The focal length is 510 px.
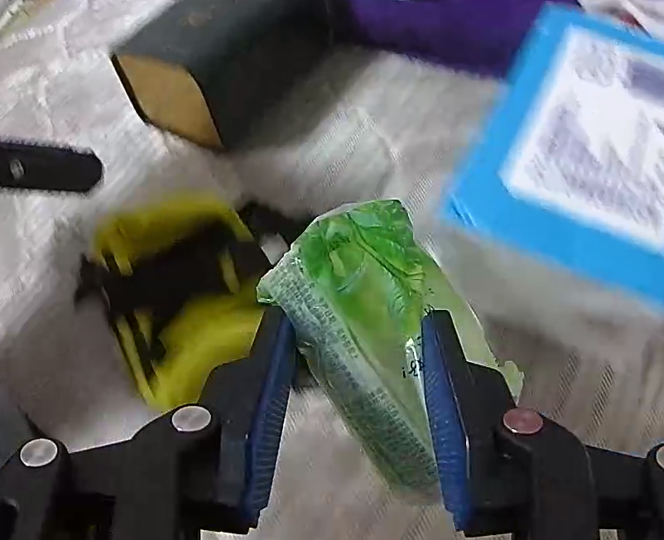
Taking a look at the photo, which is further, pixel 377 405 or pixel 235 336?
pixel 235 336

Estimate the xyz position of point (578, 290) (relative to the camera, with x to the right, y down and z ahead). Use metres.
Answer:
(0.081, 0.009, 0.154)

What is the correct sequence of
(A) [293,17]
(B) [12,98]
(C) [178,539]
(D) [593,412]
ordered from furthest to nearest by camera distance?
1. (B) [12,98]
2. (A) [293,17]
3. (D) [593,412]
4. (C) [178,539]

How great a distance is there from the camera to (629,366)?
179 mm

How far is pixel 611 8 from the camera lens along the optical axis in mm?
278

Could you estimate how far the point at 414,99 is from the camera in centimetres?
28.1

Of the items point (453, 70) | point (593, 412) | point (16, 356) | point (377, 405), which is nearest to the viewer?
point (377, 405)

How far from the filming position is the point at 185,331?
207 millimetres

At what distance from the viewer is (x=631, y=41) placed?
0.651 ft

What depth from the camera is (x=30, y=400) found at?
0.716ft

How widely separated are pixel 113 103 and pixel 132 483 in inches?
12.63

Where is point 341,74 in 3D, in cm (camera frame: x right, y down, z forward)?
(0.5, -12.1, 30.2)

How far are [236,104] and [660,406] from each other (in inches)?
9.93

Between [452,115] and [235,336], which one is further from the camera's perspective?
[452,115]

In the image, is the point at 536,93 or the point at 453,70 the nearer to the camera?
the point at 536,93

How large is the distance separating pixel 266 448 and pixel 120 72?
0.852ft

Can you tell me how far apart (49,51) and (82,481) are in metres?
0.451

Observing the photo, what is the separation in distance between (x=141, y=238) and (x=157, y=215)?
0.52 inches

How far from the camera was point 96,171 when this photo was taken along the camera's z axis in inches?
7.55

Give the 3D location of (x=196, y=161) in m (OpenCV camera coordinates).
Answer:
(-0.078, -0.060, 0.279)

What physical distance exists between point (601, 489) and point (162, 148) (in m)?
0.286

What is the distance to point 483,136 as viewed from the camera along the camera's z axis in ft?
0.597

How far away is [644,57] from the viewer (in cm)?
19.2
